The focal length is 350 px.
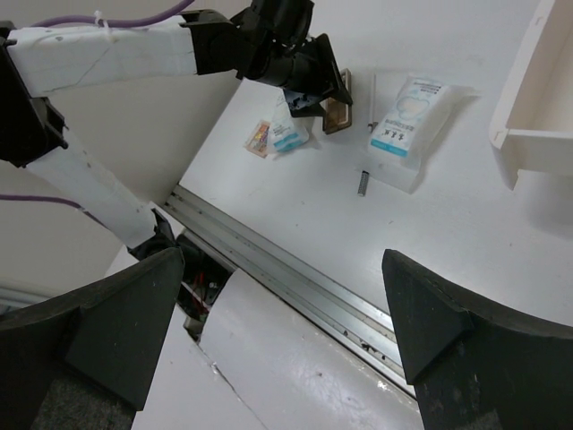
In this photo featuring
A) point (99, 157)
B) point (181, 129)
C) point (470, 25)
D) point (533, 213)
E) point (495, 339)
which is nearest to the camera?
point (495, 339)

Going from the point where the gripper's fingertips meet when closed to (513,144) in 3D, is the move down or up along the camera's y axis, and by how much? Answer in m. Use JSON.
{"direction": "up", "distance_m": 0.076}

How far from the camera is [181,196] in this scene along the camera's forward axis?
830 mm

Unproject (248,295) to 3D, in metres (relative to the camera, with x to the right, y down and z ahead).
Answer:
(-0.074, 0.134, 0.568)

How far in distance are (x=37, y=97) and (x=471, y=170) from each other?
51.8 cm

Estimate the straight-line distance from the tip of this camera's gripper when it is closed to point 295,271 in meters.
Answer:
0.406

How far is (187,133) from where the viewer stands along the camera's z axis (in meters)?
0.880

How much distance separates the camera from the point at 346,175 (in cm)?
56.1

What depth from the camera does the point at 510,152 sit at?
30.0cm

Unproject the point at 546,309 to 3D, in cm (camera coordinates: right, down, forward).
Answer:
(25.1, 9.7, 34.6)

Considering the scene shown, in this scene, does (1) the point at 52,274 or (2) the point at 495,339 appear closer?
(2) the point at 495,339

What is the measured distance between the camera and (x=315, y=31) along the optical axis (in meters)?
0.777

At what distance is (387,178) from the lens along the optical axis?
1.663 feet

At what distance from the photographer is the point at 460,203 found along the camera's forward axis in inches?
17.24

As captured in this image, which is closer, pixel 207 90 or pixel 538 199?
pixel 538 199

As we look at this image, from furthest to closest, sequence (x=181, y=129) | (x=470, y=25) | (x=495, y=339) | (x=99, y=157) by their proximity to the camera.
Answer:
(x=181, y=129) → (x=99, y=157) → (x=470, y=25) → (x=495, y=339)

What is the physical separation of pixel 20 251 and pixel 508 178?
2.849ft

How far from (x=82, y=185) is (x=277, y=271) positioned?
0.993 ft

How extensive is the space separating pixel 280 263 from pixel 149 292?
1.504 ft

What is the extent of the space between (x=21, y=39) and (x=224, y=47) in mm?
196

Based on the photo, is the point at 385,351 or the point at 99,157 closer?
the point at 385,351

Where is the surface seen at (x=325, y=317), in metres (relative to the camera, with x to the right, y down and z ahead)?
(0.043, 0.147, 0.490)

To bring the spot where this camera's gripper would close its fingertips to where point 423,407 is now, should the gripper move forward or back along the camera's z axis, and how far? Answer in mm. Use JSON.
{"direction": "back", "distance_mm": 47}

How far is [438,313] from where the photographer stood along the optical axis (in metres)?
0.091

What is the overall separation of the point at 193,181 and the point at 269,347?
45.9cm

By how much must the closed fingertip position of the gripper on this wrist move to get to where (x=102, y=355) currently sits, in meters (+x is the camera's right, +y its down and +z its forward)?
(-0.043, 0.017, -0.060)

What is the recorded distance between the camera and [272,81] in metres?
0.477
